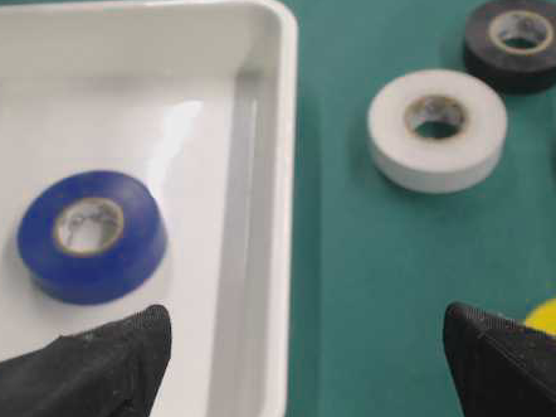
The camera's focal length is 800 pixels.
The blue tape roll located at x=93, y=238 less wide than 100 mm? Answer: Yes
For a 100 mm opening, is the white roll located at x=434, y=103 narrow enough? Answer: Yes
Q: distance between the white roll located at x=434, y=103 and the blue tape roll located at x=93, y=238? In millimetres, please. Roughly is fine. Answer: Estimated: 207 mm.
What's the depth to the blue tape roll located at x=93, y=238? In millimetres, please. Roughly is fine. Answer: Its depth is about 432 mm.
